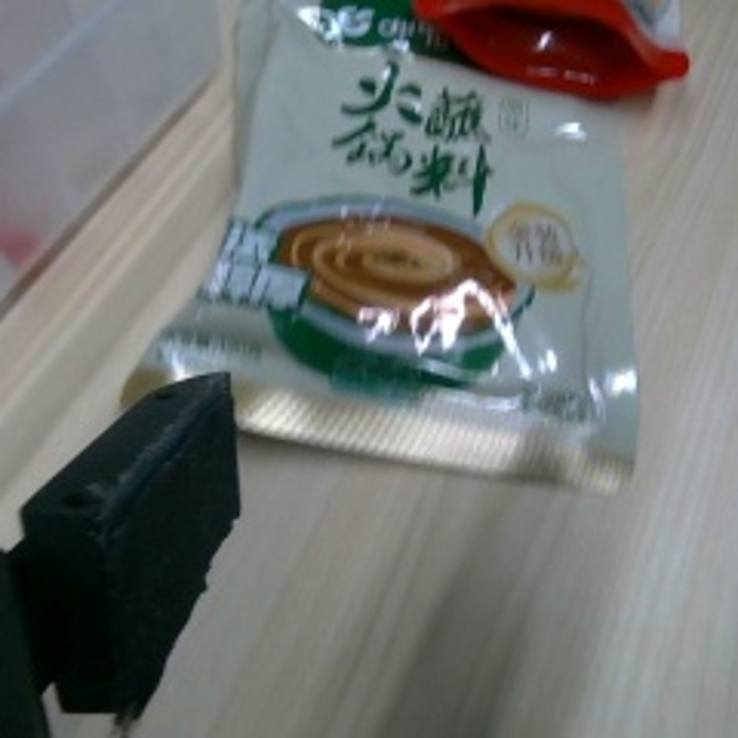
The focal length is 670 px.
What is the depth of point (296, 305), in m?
0.154
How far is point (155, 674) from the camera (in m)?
0.073
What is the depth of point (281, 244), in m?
0.159
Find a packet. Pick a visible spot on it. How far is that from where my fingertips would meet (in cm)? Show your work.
Where the fingertips would meet: pixel (494, 407), depth ≈ 11.2 cm
Packet: pixel (404, 312), depth ≈ 15.9 cm
Forward = object depth - fingertip depth = 15.9 - 11.2 = 4.7 cm
Right of the fingertips ≈ -1.7 cm
Down from the fingertips ≈ -2.0 cm
Straight-line distance = √(forward² + right² + down²) = √(4.7² + (-1.7)² + (-2.0)²) = 5.4 cm
